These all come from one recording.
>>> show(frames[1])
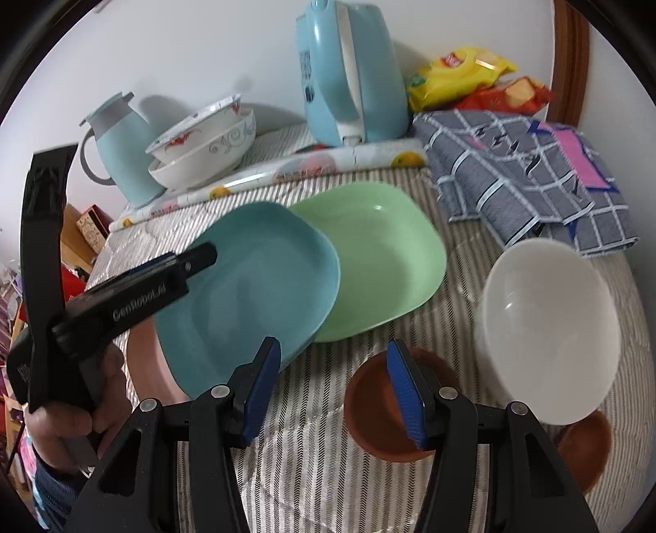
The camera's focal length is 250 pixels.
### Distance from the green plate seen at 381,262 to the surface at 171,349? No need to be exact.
18 cm

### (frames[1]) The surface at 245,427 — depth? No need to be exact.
6 cm

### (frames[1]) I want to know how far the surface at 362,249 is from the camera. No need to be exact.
22 cm

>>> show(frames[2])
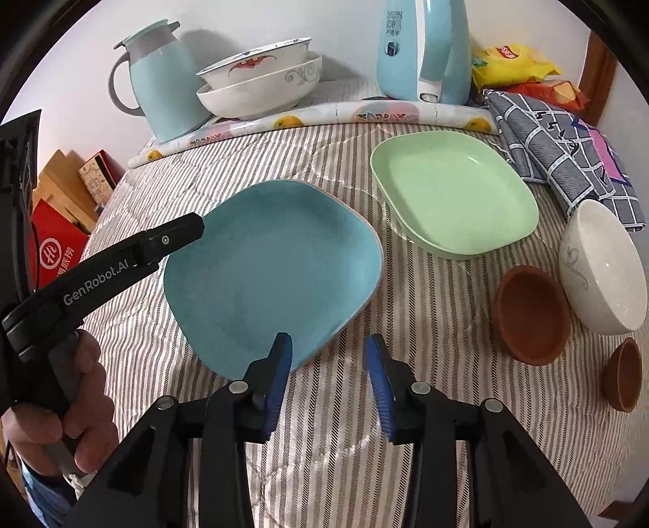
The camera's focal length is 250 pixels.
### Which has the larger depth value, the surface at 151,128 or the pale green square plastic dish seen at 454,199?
The surface at 151,128

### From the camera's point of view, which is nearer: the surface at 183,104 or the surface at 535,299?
The surface at 535,299

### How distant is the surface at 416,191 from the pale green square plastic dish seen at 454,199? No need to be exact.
4 cm

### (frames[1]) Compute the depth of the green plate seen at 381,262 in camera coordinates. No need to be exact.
21 cm

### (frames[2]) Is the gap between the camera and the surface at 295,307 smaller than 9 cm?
No

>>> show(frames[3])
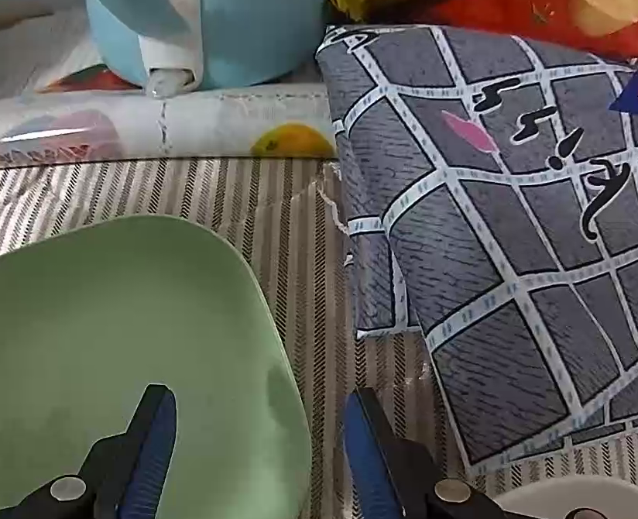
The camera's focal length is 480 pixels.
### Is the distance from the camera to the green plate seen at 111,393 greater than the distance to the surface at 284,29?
No

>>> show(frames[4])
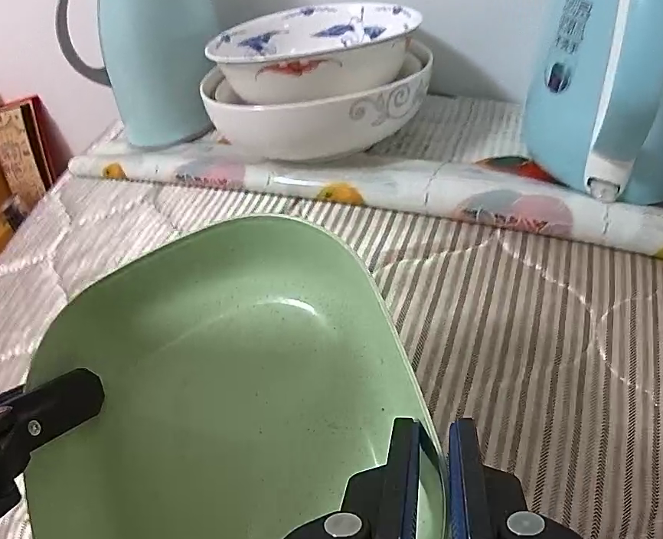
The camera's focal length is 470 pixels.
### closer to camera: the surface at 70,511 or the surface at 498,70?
The surface at 70,511

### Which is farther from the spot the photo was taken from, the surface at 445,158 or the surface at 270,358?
The surface at 445,158

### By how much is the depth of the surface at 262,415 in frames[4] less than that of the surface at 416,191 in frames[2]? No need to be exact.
5 cm

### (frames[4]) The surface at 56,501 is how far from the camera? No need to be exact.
13 cm

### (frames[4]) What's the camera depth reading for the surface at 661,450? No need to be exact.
19 cm

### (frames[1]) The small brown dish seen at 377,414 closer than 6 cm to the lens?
No

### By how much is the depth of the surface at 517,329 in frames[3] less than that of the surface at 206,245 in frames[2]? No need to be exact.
6 cm

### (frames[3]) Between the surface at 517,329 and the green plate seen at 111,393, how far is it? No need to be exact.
14 cm

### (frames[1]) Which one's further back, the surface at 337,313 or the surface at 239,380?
The surface at 337,313

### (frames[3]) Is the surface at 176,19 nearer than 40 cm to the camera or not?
Yes

